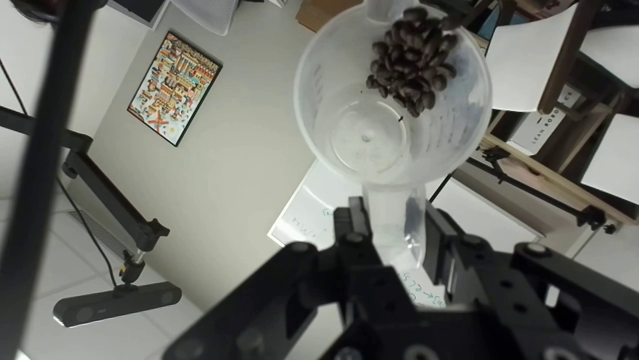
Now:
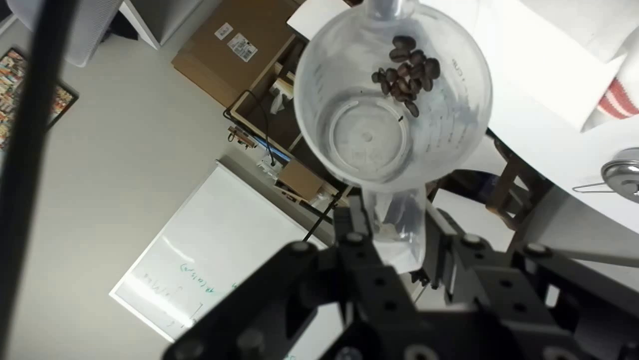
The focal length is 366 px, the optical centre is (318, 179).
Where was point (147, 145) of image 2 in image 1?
[283, 102]
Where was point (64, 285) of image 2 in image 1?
[233, 228]
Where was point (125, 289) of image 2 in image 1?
[279, 231]
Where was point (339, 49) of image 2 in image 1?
moved
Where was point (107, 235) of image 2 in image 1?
[259, 186]
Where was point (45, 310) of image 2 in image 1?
[222, 247]
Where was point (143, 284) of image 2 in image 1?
[292, 228]
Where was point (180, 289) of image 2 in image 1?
[324, 232]
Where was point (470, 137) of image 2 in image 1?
moved
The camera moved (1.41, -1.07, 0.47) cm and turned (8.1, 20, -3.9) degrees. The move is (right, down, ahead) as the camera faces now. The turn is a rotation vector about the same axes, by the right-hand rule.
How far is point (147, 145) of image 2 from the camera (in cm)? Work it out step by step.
In image 1: (283, 102)
Lens distortion: small
Without the rotation = (283, 102) rotated by (-8.1, -20, 3.9) degrees = (150, 143)
Parallax in x = 150 − 147 = 3 px, too small to triangulate
Depth ≈ 247.5 cm
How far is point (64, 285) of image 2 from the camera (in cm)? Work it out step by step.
In image 1: (233, 228)
Lens distortion: small
Without the rotation = (233, 228) rotated by (-8.1, -20, 3.9) degrees = (68, 283)
Parallax in x = 68 − 64 = 4 px, too small to triangulate
Depth ≈ 238.3 cm
